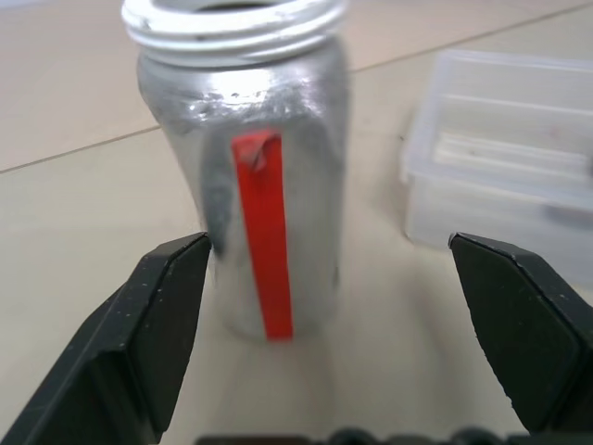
Which one is more in the foreground, pixel column 237, row 60 or the red strip at pixel column 264, row 231? pixel column 237, row 60
What distance is there between pixel column 197, row 190 and the red strip at pixel column 264, row 231, in cm? Leave out the unit. 1.9
hey which is further back, pixel column 321, row 419 or pixel column 563, row 147 pixel column 563, row 147
Please determine whether pixel column 260, row 422 is closer to the camera than pixel column 197, row 190. Write 1 for yes and 0 for no. 0
Pixel column 255, row 404 — depth, in cm? Leave out the unit. 11.3
In this picture, how far from the camera is pixel column 467, row 291, in cm? Leave out the unit. 9.4
